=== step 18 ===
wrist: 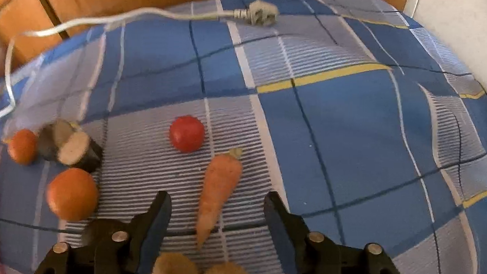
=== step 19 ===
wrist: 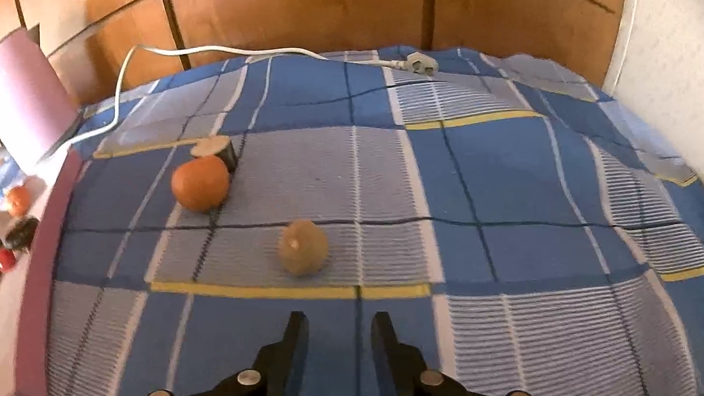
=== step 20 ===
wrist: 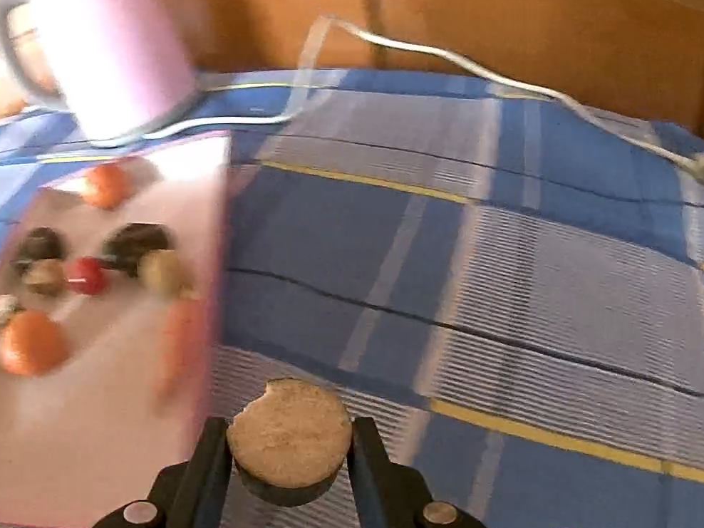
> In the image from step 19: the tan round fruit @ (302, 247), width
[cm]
2.6
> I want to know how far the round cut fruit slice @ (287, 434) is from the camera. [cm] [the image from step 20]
10.8
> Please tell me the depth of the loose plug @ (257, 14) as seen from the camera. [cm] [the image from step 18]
21.2
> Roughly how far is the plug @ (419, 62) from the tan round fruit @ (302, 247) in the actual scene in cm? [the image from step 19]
26.9
